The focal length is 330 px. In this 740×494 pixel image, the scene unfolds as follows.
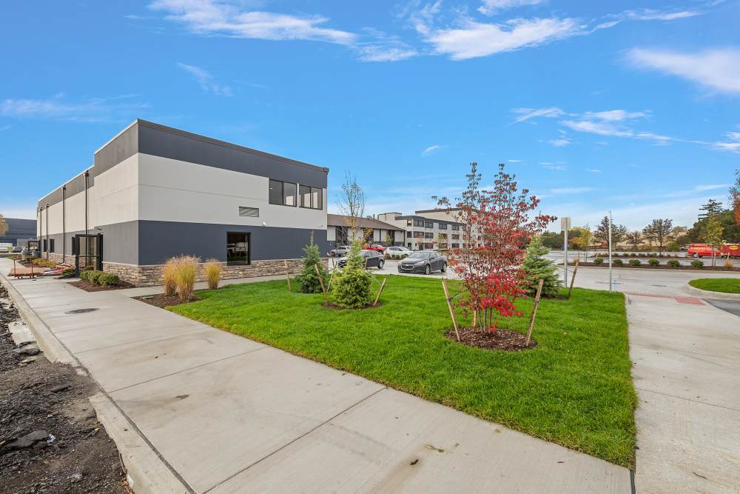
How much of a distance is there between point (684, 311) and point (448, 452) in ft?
33.2

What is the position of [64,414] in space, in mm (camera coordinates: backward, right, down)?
(-3588, -3352, 1837)

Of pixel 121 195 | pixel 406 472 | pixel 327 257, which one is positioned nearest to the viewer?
pixel 406 472

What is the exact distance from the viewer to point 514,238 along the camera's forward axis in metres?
5.36

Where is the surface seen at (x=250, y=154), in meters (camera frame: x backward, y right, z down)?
(-16.91, -6.18, -4.79)

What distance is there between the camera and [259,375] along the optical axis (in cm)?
445

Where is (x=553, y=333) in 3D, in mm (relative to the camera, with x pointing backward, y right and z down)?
(-6207, 3494, 1645)

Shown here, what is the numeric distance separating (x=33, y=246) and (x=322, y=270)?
49873 mm

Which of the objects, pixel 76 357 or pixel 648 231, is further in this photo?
pixel 648 231

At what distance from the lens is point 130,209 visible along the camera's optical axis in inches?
533

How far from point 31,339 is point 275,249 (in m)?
11.8

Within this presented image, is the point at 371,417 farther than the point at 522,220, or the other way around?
the point at 522,220

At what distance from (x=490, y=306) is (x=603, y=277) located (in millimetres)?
17777

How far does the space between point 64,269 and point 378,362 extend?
71.5ft

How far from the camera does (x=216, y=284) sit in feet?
40.5

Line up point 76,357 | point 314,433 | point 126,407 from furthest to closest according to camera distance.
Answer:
point 76,357
point 126,407
point 314,433

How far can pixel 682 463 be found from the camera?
2.66 m

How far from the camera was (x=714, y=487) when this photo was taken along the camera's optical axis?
237 centimetres

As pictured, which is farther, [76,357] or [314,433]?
[76,357]

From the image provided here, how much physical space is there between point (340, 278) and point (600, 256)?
38.5 m

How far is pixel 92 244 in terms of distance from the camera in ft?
60.8

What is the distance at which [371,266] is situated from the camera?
23812 millimetres

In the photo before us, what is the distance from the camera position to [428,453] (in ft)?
9.04
